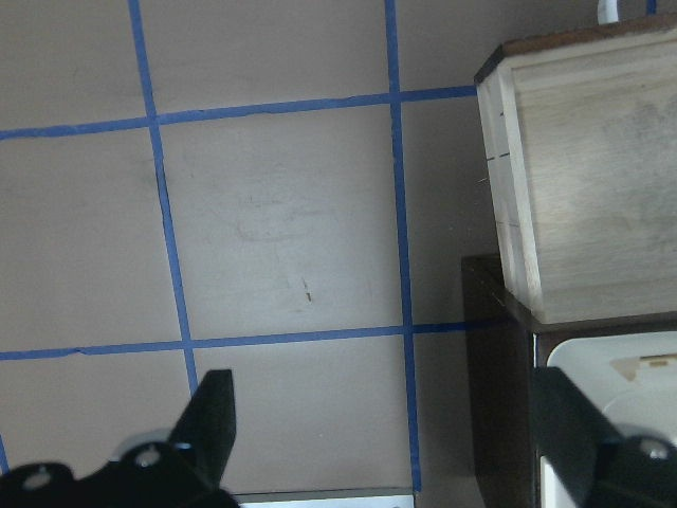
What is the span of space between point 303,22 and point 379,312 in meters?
0.296

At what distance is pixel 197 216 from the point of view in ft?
1.670

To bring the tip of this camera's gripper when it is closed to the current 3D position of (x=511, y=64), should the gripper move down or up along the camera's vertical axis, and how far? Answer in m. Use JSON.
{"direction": "up", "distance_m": 0.156}

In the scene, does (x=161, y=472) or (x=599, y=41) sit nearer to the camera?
(x=161, y=472)

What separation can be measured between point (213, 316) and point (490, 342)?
0.289 metres

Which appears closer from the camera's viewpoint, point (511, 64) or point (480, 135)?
point (511, 64)

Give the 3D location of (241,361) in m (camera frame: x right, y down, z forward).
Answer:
(-0.115, 0.119, 0.541)

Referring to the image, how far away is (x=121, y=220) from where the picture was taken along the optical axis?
0.513 meters

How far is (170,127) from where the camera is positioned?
1.611 ft

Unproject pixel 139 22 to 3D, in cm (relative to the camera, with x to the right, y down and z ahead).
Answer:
(-19.9, -22.0, 47.2)

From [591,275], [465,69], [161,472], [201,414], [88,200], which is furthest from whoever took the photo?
[88,200]

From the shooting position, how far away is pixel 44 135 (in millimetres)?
497

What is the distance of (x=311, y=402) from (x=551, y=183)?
0.341 m

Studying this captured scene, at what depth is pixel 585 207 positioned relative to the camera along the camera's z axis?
37.2 cm

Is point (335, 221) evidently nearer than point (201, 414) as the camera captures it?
No

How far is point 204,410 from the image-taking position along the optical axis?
11.9 cm

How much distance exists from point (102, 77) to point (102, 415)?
14.43 inches

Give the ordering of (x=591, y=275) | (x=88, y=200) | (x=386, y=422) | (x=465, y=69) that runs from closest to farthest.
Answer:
1. (x=591, y=275)
2. (x=465, y=69)
3. (x=88, y=200)
4. (x=386, y=422)

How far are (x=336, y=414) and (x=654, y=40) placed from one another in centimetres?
44.5

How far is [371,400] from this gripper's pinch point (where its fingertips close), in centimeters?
40.6

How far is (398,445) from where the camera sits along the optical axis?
0.556m

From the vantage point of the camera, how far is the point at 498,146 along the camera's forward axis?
0.353 metres

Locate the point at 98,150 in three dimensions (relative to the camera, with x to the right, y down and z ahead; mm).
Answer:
(-250, -103, 498)

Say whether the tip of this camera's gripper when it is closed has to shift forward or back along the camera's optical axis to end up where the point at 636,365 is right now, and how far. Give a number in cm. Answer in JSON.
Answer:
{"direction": "forward", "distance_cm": 10.2}

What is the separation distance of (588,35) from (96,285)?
0.501m

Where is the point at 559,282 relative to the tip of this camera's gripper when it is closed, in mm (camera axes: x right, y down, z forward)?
(150, -16, 218)

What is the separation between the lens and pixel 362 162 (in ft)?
1.615
